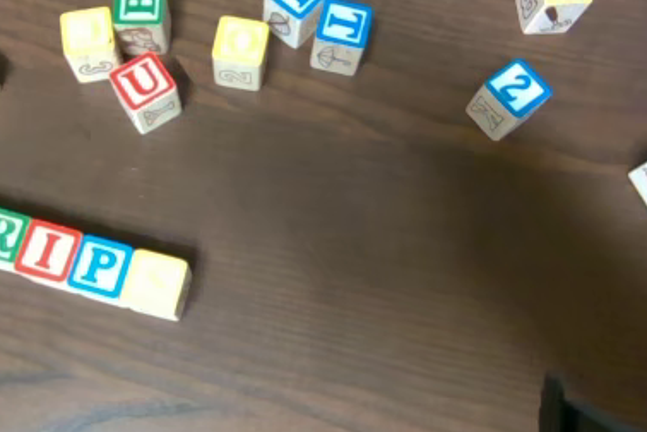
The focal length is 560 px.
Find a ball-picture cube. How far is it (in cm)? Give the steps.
Position in the image: (341, 42)
Endpoints: (318, 31), (366, 42)
Size in the image = sqrt((366 - 318)^2 + (42 - 31)^2) = 49 px
Real size: about 2.9 cm
Depth = focal length * real size / size in the image = 560 * 2.9 / 49 = 33.1 cm
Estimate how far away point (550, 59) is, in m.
0.362
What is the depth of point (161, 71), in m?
0.321
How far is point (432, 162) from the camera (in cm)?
34.3
